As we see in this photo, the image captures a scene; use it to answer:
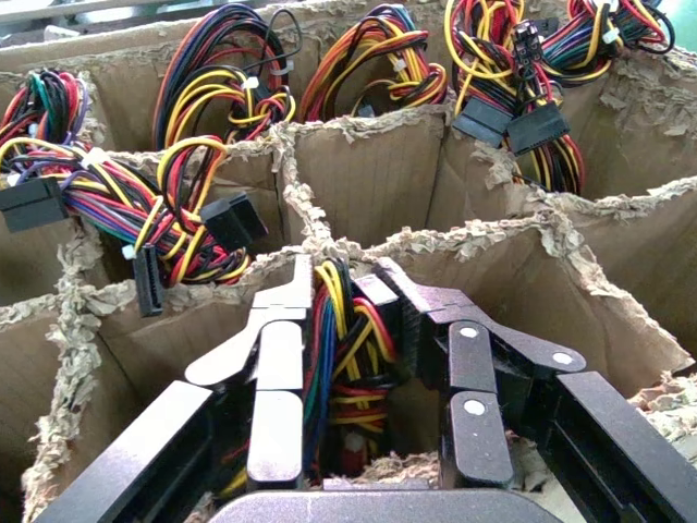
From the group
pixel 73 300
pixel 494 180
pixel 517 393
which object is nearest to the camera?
pixel 517 393

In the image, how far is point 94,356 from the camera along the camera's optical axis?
154mm

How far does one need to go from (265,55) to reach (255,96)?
3.6 centimetres

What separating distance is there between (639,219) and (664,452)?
0.157 meters

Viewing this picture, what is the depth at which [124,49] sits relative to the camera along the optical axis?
0.836ft

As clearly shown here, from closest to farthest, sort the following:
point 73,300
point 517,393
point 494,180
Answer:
point 517,393 < point 73,300 < point 494,180

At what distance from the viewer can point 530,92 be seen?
21.5 cm

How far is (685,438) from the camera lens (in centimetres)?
11.9

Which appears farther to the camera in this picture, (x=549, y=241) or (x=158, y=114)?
(x=158, y=114)

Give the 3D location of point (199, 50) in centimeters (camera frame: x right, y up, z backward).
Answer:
(-8.0, 11.3, -24.9)

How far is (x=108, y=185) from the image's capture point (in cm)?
16.9

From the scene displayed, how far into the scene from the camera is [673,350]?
14.7 cm

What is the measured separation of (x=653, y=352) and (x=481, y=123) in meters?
0.125

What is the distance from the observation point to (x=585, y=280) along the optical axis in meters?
0.175

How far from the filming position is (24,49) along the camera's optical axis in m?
0.237

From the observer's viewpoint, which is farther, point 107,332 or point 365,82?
point 365,82

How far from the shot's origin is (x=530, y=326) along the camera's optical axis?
204 millimetres

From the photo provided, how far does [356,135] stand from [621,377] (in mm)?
148

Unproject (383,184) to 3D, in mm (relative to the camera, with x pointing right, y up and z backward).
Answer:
(19, 42, -261)

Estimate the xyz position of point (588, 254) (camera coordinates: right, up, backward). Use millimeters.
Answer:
(88, 3, -181)

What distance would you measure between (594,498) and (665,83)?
22.4 centimetres

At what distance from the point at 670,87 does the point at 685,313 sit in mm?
111
